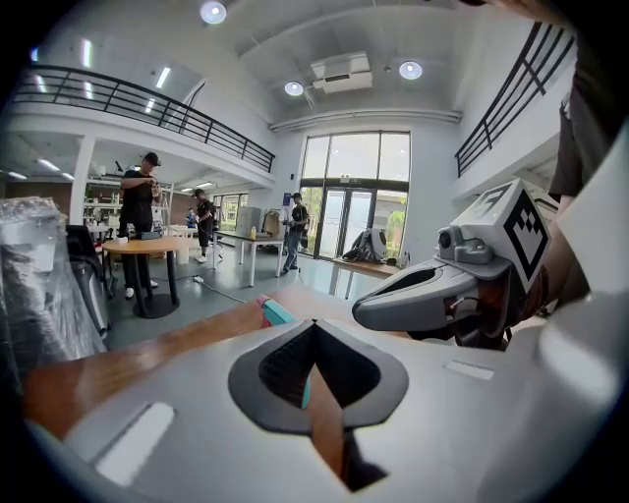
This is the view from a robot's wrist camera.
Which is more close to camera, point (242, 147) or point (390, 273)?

Point (390, 273).

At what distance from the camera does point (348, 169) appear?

13.8 ft.

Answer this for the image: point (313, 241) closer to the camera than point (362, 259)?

Nope.

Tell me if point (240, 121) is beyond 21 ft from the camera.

Nope.

